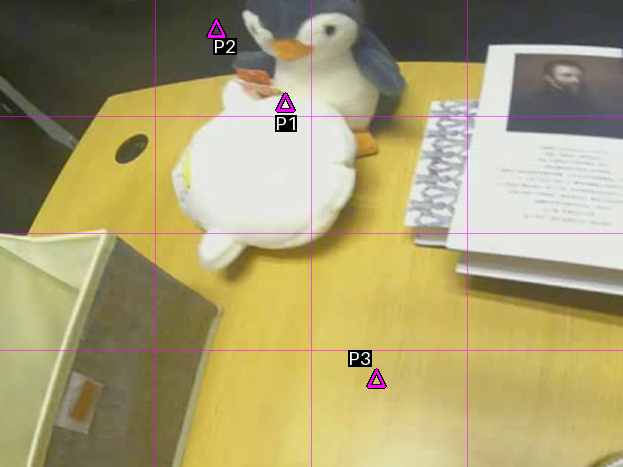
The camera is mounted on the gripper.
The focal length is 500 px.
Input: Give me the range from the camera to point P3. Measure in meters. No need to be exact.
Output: 0.38 meters
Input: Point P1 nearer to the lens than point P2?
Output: yes
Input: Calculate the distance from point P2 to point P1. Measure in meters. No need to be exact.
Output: 0.35 meters
